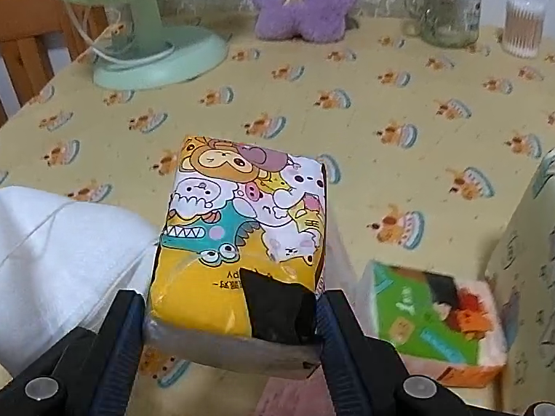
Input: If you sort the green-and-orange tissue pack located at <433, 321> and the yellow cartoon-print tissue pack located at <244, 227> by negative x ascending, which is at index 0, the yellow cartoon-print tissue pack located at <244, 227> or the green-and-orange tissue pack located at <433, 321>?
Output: The green-and-orange tissue pack
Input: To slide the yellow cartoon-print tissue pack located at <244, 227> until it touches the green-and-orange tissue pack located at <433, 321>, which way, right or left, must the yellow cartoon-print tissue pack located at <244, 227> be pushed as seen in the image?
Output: Right
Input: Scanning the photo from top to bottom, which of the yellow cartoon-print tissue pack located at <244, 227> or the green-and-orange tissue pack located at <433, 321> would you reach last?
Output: The green-and-orange tissue pack
